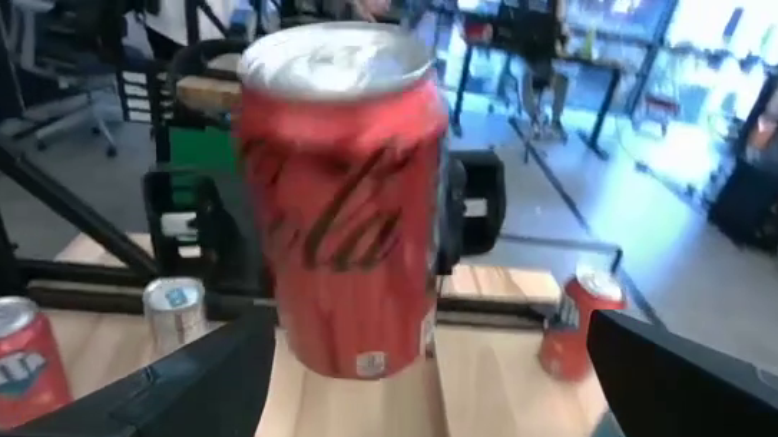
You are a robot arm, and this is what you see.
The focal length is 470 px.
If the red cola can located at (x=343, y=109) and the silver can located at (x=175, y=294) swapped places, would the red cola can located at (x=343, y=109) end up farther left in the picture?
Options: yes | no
yes
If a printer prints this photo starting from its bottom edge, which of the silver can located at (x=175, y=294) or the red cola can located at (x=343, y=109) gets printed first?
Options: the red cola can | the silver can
the silver can
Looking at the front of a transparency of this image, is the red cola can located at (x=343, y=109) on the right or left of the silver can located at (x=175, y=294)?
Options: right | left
right
